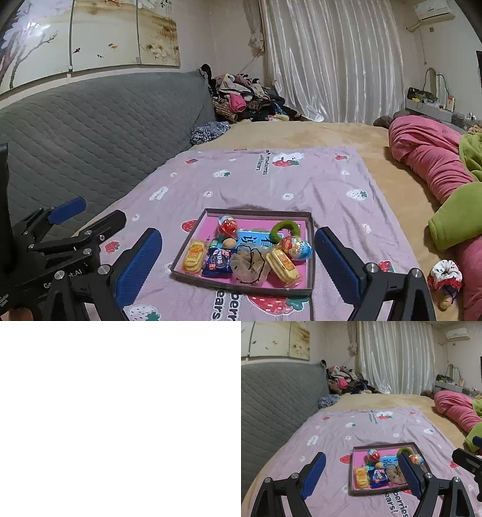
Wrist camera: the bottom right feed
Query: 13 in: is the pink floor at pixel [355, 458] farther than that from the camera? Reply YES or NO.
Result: YES.
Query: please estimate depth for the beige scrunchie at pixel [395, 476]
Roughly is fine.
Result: 31 cm.
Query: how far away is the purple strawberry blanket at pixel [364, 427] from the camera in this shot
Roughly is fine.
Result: 69 cm.
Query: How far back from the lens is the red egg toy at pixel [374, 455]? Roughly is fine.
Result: 41 cm.
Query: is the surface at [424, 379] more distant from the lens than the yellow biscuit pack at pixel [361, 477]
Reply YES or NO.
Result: YES.
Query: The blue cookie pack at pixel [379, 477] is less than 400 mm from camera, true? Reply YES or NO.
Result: YES.
